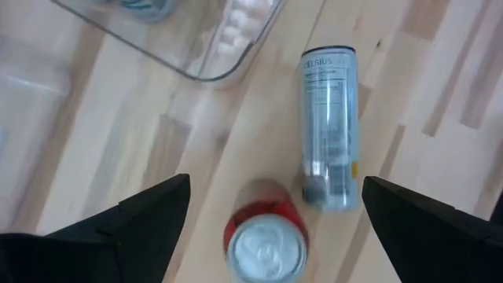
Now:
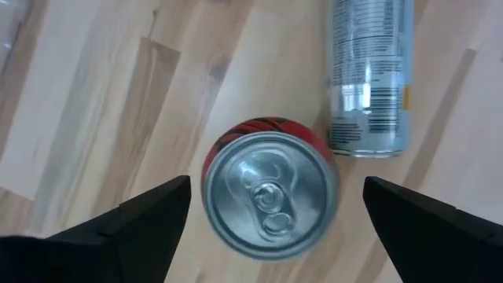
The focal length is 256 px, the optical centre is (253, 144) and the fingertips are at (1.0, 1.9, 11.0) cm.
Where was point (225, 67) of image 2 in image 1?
[226, 137]
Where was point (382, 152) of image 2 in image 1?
[339, 207]
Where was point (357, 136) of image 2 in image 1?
[322, 195]
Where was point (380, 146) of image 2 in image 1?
[337, 203]
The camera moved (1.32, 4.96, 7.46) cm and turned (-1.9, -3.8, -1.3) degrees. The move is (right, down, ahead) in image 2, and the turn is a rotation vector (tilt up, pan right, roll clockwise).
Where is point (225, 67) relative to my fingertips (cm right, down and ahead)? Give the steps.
Same point in image 1: (226, 137)
Lens distortion: small
Corrected for the turn = (226, 137) rotated by (1.9, 3.8, 1.3) degrees = (243, 128)
Parallax in y = 128 - 67 = 61 px
Pixels from centre = 128 - 144 = -16 px
Depth = (focal length * move down - pixels from centre * move ahead) / parallax = (256 * 4.96 - (-16) * 7.46) / 61 = (1269.76 - (-119.36)) / 61 = 1389.12 / 61 = 22.8 cm
Right of the camera = (x - centre x) * depth / focal length = (225 - 253) * 22.8 / 256 = -2.5 cm
Down from the camera = (y - centre y) * depth / focal length = (67 - 144) * 22.8 / 256 = -6.9 cm
Offset = (right, down, depth) - fingertips = (-2.5, -6.9, 22.8) - (1.0, 1.9, 11.0) = (-3.5, -8.8, 11.8) cm
Would closing now pinch that exact spot? no
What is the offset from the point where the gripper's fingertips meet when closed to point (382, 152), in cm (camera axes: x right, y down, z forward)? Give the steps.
Same point in image 1: (339, 207)
Lens distortion: small
Corrected for the turn = (339, 207) rotated by (1.9, 3.8, 1.3) degrees = (356, 202)
Parallax in y = 202 - 152 = 50 px
Pixels from centre = 202 - 144 = 58 px
Depth = (focal length * move down - pixels from centre * move ahead) / parallax = (256 * 4.96 - 58 * 7.46) / 50 = (1269.76 - 432.68) / 50 = 837.08 / 50 = 16.7 cm
Right of the camera = (x - centre x) * depth / focal length = (382 - 253) * 16.7 / 256 = 8.4 cm
Down from the camera = (y - centre y) * depth / focal length = (152 - 144) * 16.7 / 256 = 0.5 cm
Offset = (right, down, depth) - fingertips = (8.4, 0.5, 16.7) - (1.0, 1.9, 11.0) = (7.4, -1.4, 5.7) cm
Would closing now pinch that exact spot? no
